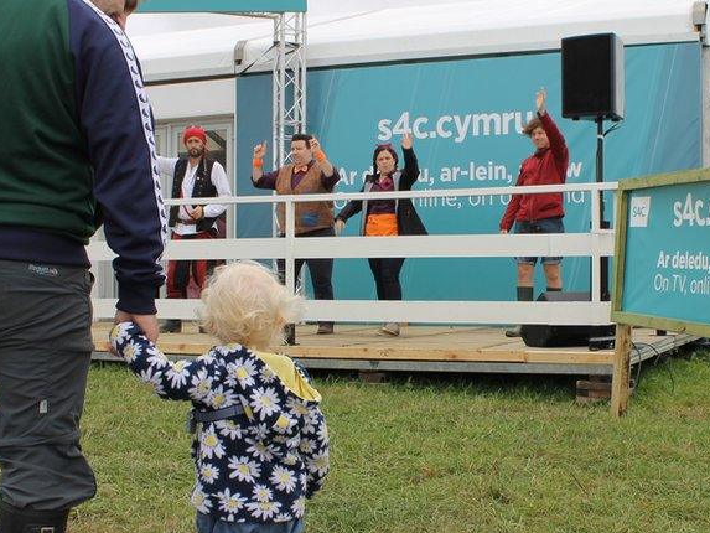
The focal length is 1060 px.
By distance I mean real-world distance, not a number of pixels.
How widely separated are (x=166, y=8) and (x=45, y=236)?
5910 millimetres

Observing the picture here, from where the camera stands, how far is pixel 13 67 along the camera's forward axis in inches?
93.8

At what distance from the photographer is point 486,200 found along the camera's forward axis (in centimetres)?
987

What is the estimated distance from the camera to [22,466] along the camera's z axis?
7.80 feet

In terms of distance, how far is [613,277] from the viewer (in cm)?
624

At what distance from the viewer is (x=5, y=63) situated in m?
2.38

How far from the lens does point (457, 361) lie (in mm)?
7021

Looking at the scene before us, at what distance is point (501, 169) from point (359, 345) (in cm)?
288

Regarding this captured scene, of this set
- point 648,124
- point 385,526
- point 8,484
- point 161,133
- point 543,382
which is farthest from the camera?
point 161,133

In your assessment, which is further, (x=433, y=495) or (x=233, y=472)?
(x=433, y=495)

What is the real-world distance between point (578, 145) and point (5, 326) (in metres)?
7.78

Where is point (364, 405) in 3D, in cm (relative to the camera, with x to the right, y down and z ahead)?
(6, 83, 629)

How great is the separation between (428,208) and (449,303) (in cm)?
297

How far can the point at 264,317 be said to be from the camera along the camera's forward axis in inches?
101

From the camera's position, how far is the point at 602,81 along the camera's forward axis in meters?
7.70

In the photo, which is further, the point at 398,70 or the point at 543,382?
the point at 398,70

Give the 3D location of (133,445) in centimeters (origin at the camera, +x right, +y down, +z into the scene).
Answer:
(-106, 86, 512)

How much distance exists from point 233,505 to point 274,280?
1.81 feet

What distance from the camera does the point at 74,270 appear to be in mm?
2502

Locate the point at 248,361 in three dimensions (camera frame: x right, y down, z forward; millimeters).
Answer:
(-254, 226, 2543)

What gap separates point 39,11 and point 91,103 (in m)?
0.23

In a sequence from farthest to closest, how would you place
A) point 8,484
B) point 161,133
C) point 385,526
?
point 161,133
point 385,526
point 8,484

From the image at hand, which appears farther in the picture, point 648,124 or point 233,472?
point 648,124
